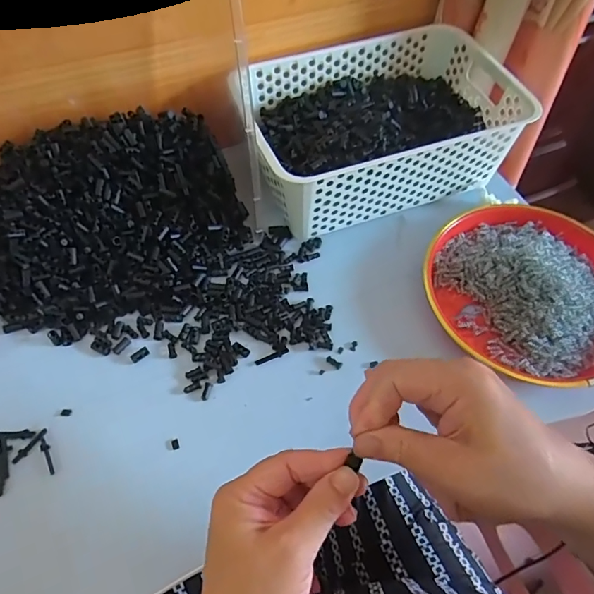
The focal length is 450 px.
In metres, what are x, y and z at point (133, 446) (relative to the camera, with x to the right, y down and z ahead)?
(-0.146, 0.134, 0.401)

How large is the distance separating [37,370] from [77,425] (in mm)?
73

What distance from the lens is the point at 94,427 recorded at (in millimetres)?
409

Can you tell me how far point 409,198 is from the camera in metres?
0.54

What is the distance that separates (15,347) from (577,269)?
58.6 cm

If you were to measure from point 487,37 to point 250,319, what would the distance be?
462mm

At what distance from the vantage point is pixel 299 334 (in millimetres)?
465

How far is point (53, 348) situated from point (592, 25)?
1.39 m

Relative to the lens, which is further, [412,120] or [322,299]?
[412,120]

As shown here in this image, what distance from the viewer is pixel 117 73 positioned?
498 millimetres

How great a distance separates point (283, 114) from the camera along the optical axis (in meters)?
0.56

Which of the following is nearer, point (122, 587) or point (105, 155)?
point (122, 587)

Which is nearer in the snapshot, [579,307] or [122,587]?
[122,587]

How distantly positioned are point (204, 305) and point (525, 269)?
1.116ft

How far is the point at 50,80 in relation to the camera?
1.564 ft

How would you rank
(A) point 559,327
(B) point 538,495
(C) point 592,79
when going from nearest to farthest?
(B) point 538,495, (A) point 559,327, (C) point 592,79

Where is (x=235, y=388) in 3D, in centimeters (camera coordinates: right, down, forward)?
(-5.9, 8.9, 43.7)

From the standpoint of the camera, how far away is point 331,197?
47.7 centimetres

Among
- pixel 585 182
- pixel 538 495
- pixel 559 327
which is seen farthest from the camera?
pixel 585 182

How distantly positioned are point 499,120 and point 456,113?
0.05 m

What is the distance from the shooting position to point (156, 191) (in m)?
0.49

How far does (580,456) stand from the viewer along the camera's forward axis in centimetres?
23.6

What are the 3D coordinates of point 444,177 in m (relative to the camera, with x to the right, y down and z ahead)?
(0.171, -0.139, 0.523)
